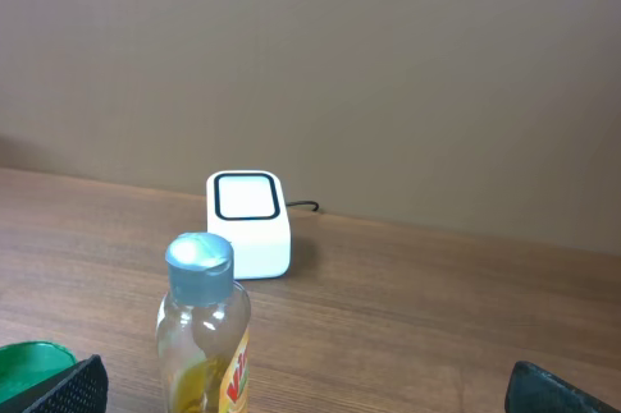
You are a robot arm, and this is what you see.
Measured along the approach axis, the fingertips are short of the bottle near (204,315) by 90 mm.
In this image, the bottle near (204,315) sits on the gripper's left.
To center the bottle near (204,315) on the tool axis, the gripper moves 49 mm left and 48 mm down.
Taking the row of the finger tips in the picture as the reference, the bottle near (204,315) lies above it.
